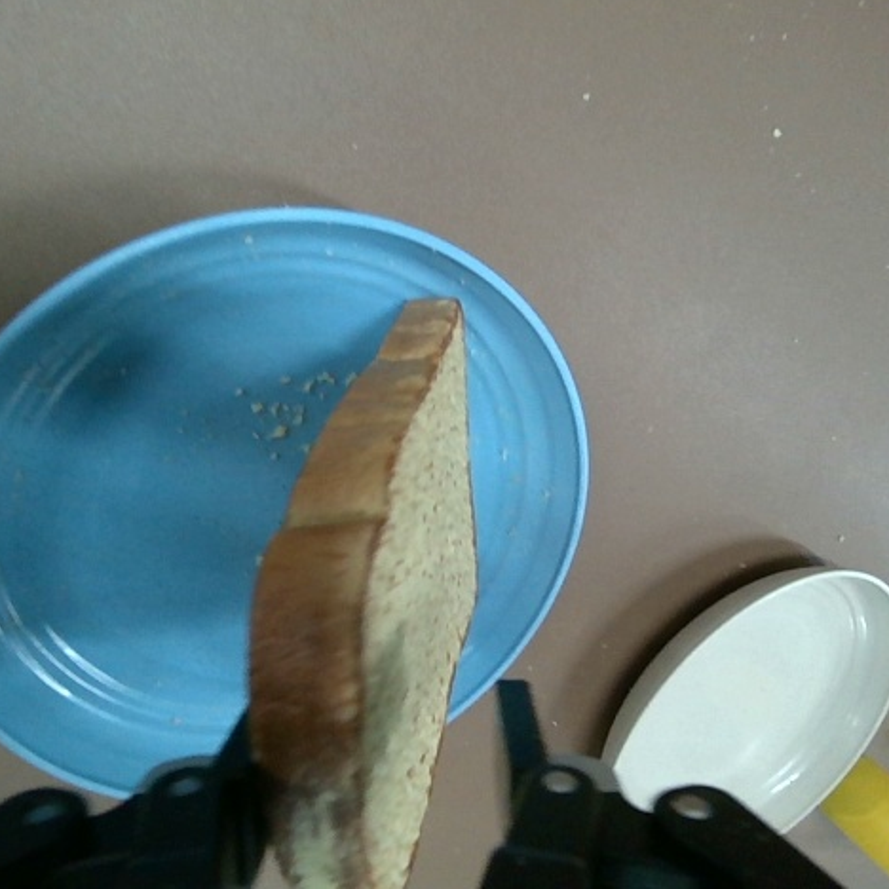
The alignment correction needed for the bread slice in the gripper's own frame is 0.0 cm to the left and 4.5 cm up.
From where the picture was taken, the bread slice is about 10.3 cm away.
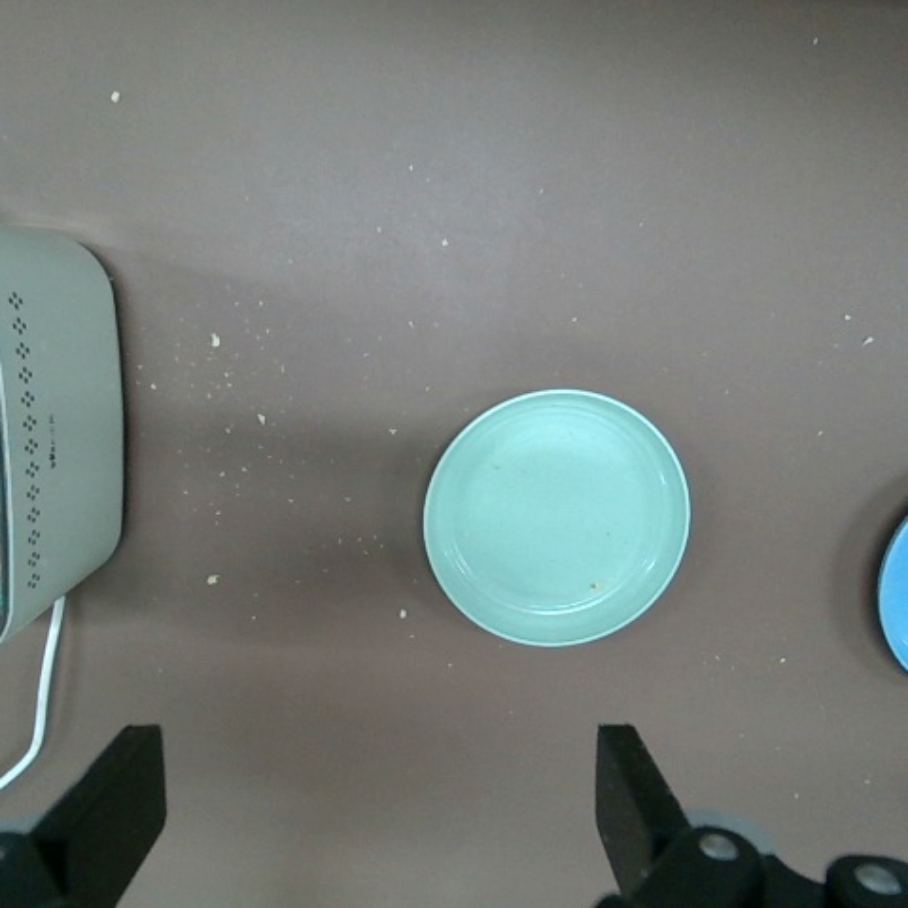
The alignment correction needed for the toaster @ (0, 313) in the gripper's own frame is 21.1 cm to the left and 12.0 cm up.
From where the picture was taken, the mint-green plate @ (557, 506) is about 56.4 cm away.
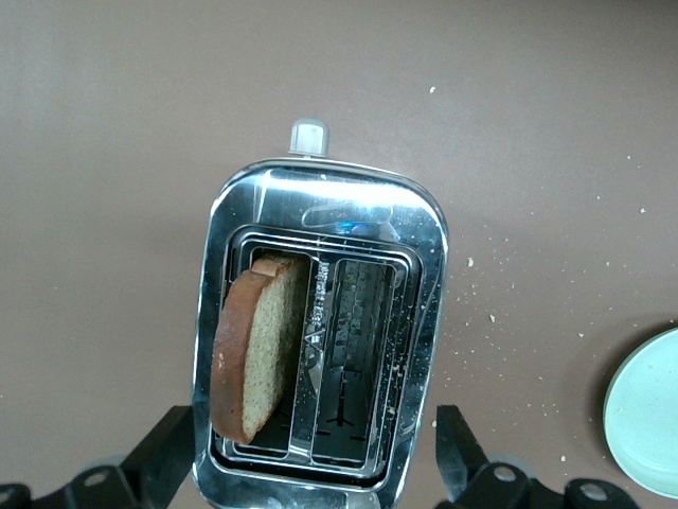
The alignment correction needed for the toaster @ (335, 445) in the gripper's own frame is 0.5 cm to the right and 7.8 cm down.
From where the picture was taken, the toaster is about 28.5 cm away.
